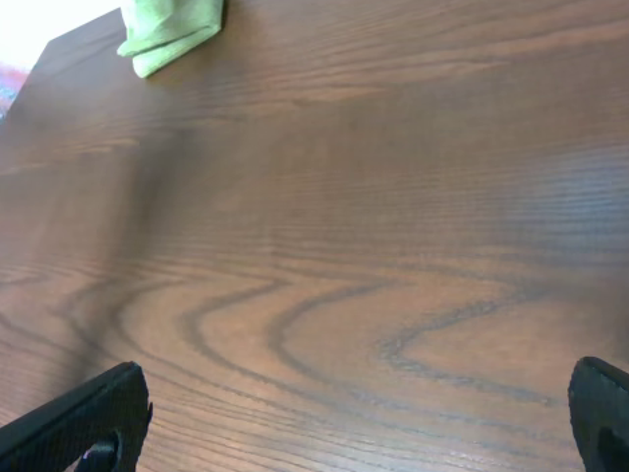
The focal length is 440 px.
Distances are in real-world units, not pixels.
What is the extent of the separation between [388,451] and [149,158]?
0.437 m

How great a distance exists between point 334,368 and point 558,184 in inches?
7.48

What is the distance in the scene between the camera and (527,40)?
318mm

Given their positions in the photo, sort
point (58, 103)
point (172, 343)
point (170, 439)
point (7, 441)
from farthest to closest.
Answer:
point (58, 103), point (172, 343), point (170, 439), point (7, 441)

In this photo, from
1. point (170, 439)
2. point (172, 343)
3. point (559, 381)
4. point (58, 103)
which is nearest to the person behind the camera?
point (559, 381)

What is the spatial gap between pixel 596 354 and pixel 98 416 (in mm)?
232

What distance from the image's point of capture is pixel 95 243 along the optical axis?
53.0 centimetres

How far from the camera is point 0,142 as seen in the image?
2.844 feet

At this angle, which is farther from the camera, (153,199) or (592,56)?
(153,199)

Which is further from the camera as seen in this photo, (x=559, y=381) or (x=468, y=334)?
(x=468, y=334)

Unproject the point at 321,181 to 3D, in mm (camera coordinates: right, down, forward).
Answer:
(7, -47, 375)

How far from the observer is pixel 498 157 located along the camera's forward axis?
0.293 meters

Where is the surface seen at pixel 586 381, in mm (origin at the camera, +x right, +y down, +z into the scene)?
(54, 29, 81)

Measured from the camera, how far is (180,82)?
0.582m

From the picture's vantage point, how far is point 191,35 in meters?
0.589

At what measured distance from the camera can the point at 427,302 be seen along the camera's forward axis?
280 millimetres

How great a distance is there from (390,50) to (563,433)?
0.333 metres

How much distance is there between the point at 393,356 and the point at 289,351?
0.274 ft

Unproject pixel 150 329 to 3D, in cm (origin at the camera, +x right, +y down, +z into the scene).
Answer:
(-15.0, 8.6, 41.6)

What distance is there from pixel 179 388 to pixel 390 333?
192 mm

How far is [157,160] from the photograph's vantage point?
1.748 feet

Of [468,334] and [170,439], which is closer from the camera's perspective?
[468,334]

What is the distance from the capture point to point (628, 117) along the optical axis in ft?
0.837
